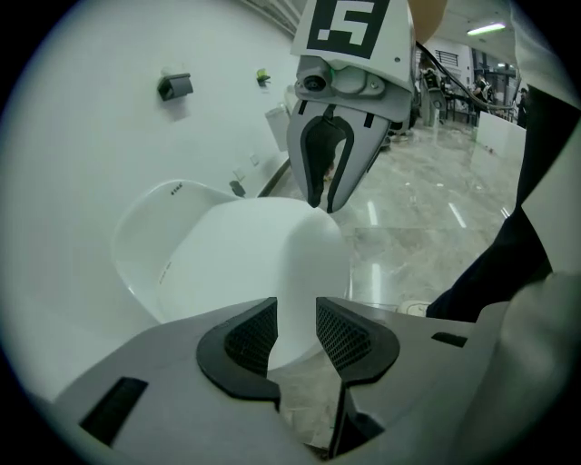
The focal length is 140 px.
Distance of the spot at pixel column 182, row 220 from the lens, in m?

Somewhere near 0.368 meters.

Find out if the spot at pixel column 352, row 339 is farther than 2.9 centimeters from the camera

Yes.

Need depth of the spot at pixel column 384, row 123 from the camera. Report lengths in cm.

Its depth is about 8.1 centimeters.

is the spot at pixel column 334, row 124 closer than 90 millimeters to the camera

No.

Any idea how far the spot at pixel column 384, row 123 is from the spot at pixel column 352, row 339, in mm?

Roughly 155 millimeters.

